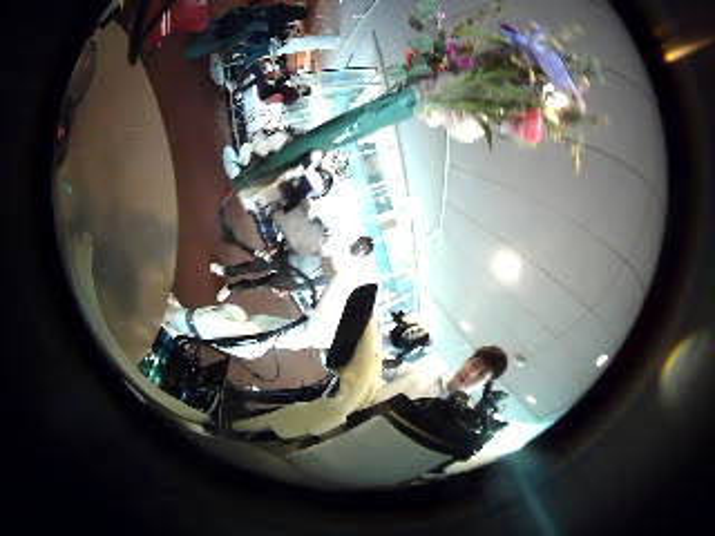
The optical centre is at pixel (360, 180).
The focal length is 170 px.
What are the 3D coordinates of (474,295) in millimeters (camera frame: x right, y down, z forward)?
(1620, 1611, 1782)

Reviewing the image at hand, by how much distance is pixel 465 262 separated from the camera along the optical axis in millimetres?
1973

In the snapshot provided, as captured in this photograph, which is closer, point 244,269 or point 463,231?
point 244,269

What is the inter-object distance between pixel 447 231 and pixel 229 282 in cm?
297.8

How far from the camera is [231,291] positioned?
127.3cm

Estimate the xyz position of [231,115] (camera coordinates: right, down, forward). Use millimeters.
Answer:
(-2334, -1213, 2460)

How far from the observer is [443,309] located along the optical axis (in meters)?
2.550

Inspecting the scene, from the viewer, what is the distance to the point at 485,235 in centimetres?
161.5

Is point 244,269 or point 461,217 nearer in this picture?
point 244,269

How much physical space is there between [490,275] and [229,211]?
3518mm

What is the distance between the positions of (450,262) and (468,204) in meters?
1.107

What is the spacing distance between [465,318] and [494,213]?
1.941m

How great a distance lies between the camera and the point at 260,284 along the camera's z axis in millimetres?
1332

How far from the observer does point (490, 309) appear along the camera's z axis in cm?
147.7

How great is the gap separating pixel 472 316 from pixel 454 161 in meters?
2.349

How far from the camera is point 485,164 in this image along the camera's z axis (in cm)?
150.7

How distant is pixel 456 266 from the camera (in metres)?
2.156

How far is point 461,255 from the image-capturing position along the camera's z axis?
6.746ft

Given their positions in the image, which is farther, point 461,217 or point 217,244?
point 461,217

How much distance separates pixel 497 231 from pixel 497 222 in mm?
102

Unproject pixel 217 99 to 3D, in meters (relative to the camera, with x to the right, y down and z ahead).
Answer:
(-2.308, -1.341, 2.029)
